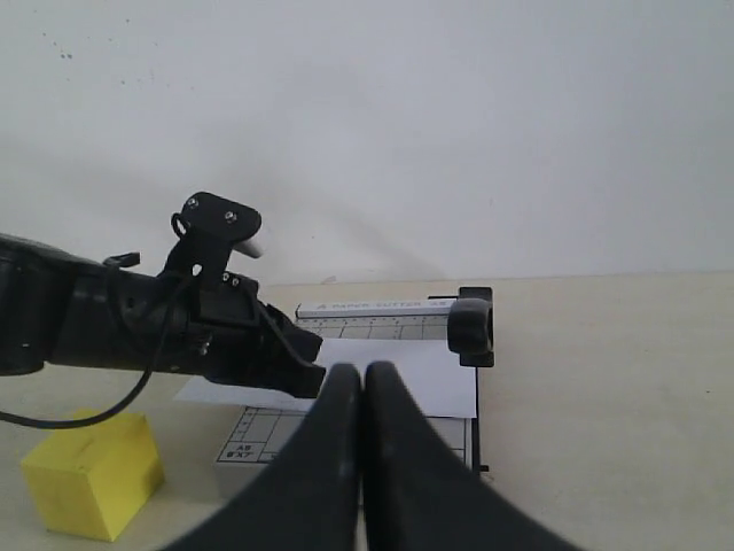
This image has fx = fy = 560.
the point at (244, 380)-to-point at (256, 124) depth gap (cm)	30
lens-to-point at (343, 114) distance (cm)	65
3D distance between the point at (532, 235) and the point at (256, 124) (cm)	35
extra camera distance the point at (603, 109) compared to the point at (46, 349) (cm)	30
the point at (532, 235) camera distance (cm)	67
